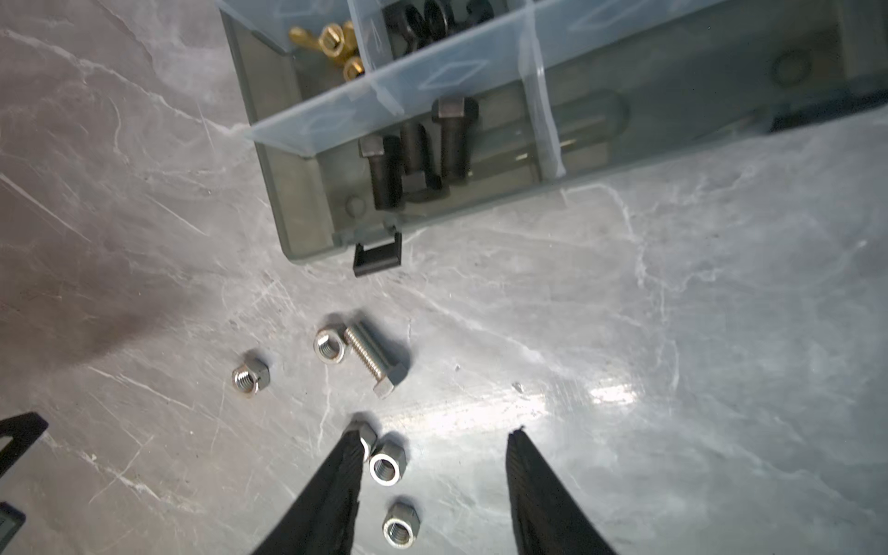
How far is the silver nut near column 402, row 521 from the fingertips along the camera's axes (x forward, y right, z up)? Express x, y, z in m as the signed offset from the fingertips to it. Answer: (0.129, -0.024, -0.118)
